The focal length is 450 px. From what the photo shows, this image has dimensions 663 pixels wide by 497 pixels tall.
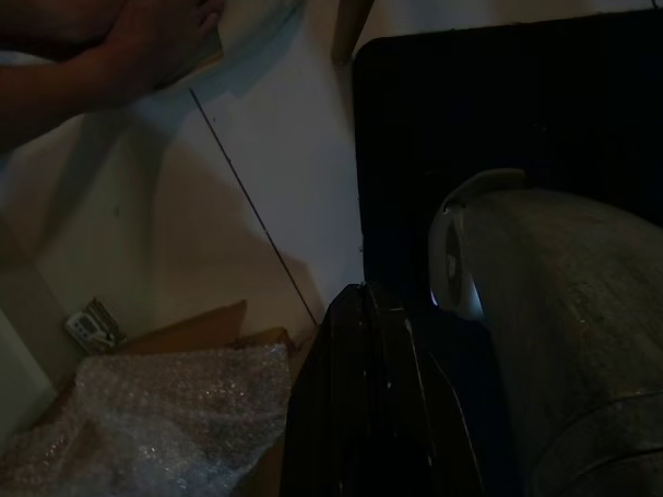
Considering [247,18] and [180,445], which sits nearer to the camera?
[180,445]

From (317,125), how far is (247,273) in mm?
233

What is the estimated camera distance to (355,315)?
3.46 inches

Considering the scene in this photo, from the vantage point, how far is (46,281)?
2.163 feet

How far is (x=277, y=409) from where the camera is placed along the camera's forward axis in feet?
1.357

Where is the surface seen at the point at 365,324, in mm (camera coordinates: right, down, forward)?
(6, 15, 84)

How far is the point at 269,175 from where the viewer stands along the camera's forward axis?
61.0 centimetres

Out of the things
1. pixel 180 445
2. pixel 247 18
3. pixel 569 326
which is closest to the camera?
pixel 569 326

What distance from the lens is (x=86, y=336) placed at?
655mm

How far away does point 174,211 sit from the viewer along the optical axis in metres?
0.629

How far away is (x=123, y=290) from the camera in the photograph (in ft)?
2.157

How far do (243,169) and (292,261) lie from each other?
0.146 meters

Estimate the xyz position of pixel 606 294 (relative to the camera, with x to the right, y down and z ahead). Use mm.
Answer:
(74, 12, 119)

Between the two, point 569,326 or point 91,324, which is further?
point 91,324

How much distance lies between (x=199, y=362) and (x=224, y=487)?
0.454 feet

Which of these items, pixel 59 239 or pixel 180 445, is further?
pixel 59 239

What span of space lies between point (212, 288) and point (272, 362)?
9.34 inches

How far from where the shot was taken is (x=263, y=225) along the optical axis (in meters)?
0.628

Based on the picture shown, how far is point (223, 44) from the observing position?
0.550 metres

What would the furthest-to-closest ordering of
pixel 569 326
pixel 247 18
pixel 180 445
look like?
pixel 247 18 → pixel 180 445 → pixel 569 326

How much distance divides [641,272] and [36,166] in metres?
0.728

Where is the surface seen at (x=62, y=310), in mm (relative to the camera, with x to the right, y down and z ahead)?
(-408, 94, 667)

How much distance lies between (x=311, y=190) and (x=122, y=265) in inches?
11.89
